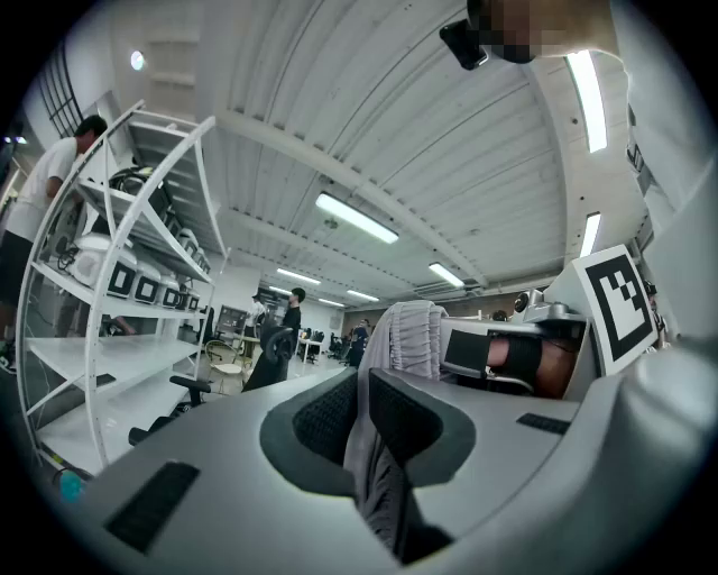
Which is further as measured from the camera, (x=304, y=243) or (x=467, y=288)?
(x=467, y=288)

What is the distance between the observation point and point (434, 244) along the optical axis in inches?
102.09

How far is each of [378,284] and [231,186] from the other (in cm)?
436.7

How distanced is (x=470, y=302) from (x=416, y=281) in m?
1.663

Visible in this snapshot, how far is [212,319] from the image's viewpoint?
3326 millimetres

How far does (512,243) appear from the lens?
2320mm

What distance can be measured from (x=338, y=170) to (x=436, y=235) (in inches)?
71.80

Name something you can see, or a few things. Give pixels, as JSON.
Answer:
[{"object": "chair", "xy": [269, 356]}]

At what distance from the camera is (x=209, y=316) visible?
3.158 metres

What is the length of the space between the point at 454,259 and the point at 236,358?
4.943 meters

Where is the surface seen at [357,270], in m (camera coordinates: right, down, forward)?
(-0.084, -0.381, 4.184)

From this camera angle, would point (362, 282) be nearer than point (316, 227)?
No

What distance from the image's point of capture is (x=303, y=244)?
3.381 meters

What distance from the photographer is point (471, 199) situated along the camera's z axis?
1805 millimetres

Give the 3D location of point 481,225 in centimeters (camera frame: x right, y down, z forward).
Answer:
(184.0, -91.6, 218.0)

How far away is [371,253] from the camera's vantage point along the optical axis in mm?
3644

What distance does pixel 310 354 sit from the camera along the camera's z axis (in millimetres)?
5286
